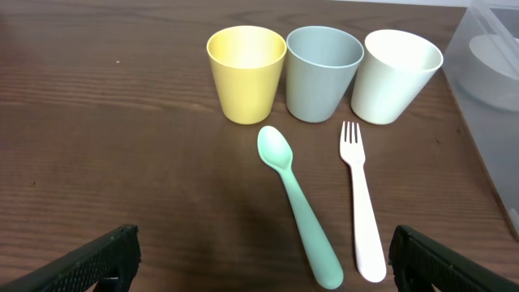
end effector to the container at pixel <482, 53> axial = 0.227 m
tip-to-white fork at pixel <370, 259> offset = right: 0.085 m, down: 0.095 m, forward: 0.072 m
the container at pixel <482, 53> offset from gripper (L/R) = right: 0.239 m
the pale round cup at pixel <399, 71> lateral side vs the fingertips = right
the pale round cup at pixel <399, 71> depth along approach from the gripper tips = 0.176 m
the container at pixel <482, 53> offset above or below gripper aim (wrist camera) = up: 0.039 m
